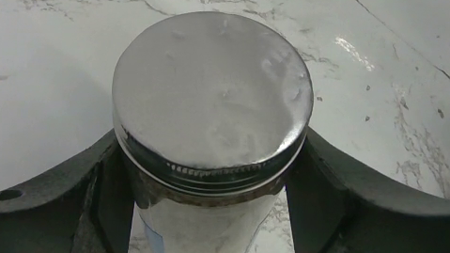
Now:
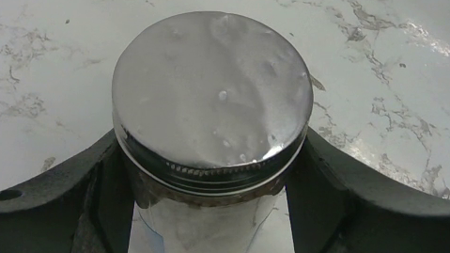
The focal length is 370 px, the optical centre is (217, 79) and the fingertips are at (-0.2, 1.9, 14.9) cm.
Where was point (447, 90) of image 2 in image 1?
[358, 125]
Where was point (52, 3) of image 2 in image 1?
out of view
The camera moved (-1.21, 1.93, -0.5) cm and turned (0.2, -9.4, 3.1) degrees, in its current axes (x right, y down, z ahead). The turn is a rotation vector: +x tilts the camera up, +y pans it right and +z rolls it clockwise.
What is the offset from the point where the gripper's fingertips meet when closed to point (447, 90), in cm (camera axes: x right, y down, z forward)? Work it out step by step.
Same point in image 1: (358, 125)
Lens distortion: small
Corrected for the turn = (358, 125) rotated by (-0.2, 9.4, -3.1) degrees = (436, 120)
Shift in y = 120 - 90 = 30 px
Pixels from centre = 120 - 79 = 41 px
Depth = (focal length * move down - pixels from centre * move ahead) / shift = (370 * 1.93 - 41 * (-0.5)) / 30 = (714.1 - (-20.5)) / 30 = 734.6 / 30 = 24.5 cm
Right of the camera ≈ 15.4 cm
Down from the camera ≈ 0.8 cm
Offset = (right, down, depth) - fingertips = (15.4, 0.8, 24.5) - (-0.2, 1.9, 14.9) = (15.6, -1.1, 9.6) cm
Would closing now pinch that exact spot? no
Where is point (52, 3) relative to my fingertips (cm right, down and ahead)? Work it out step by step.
Same point in image 1: out of view, so can't triangulate
Depth by eye ≈ 27.9 cm
Right of the camera ≈ -12.6 cm
Down from the camera ≈ -5.8 cm
Offset = (right, down, depth) - fingertips = (-12.6, -5.8, 27.9) - (-0.2, 1.9, 14.9) = (-12.4, -7.7, 13.0) cm
Would closing now pinch that exact spot? no
